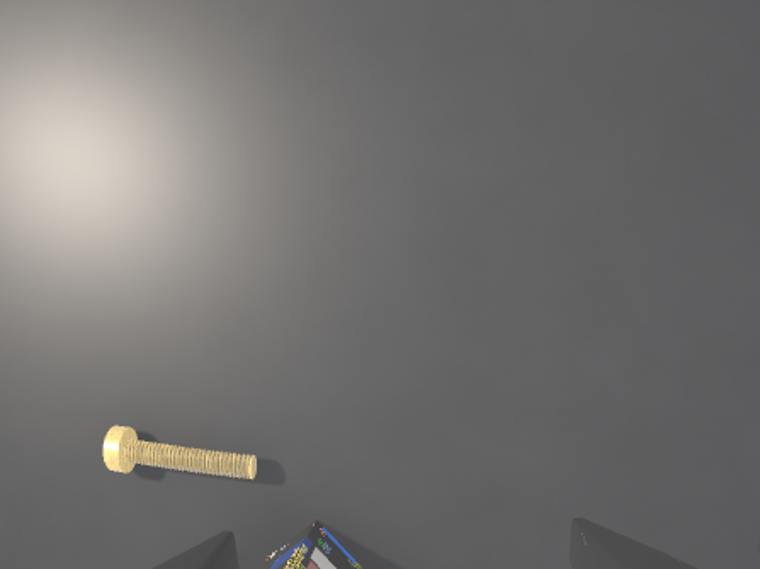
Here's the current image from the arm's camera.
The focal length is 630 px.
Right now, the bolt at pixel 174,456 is 17 cm from the gripper tips.
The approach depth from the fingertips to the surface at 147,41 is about 18 cm.
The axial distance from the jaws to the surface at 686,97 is 16 cm.
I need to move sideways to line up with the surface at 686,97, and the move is 15 cm to the right.
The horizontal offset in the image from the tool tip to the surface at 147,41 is 14 cm to the left.
